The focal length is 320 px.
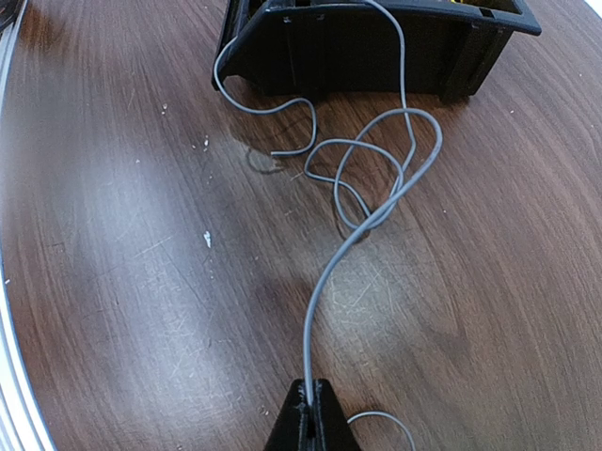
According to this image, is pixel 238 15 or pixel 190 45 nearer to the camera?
pixel 238 15

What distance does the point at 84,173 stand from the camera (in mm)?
189

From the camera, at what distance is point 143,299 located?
0.165m

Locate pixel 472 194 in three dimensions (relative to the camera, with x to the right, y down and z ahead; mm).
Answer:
(100, -18, 173)

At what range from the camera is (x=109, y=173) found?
0.188 m

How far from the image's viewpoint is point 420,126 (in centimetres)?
18.6

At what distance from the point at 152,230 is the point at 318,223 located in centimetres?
9.8

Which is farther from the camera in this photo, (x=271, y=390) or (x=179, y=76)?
(x=179, y=76)

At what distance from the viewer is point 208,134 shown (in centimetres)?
19.1

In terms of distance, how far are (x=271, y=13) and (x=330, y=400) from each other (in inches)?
5.77

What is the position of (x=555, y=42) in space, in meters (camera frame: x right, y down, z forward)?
(0.242, -0.176, 0.208)

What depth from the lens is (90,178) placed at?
0.188 m

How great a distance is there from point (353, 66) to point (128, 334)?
20.1 cm

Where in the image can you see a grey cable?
[376,216]

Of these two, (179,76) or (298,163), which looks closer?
(298,163)

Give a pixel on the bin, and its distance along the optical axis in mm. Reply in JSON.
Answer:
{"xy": [376, 48], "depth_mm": 147}

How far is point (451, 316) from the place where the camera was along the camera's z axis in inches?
6.15

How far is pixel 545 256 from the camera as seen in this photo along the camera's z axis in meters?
0.161

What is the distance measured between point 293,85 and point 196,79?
0.078 m
